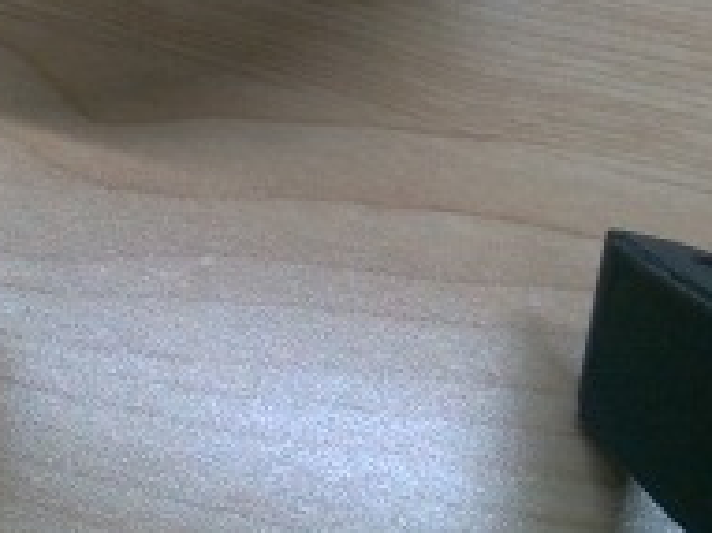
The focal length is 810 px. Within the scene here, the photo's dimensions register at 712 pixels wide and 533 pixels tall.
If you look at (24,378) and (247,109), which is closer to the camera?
(24,378)

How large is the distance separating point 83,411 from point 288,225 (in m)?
0.038

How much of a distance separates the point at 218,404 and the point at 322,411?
0.043 ft

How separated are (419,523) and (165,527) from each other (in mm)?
30

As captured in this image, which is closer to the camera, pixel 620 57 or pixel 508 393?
pixel 508 393

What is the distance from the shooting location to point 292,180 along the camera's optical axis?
4.66 inches

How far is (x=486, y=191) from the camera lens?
0.403 feet

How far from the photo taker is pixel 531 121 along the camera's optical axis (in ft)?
0.426

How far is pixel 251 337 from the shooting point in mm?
107

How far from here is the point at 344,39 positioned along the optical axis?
0.432 ft

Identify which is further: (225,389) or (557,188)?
(557,188)

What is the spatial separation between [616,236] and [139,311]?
0.190ft

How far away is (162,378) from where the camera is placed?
102 millimetres

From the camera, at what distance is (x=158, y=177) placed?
0.377ft

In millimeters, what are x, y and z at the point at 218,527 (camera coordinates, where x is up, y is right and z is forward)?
(-31, -17, 96)

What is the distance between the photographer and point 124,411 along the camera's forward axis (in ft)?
0.327

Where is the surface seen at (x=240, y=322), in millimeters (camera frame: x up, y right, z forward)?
(-7, -16, 107)

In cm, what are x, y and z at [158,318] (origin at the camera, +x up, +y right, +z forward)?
(-0.7, -2.6, 10.6)

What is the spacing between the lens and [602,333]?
93 millimetres
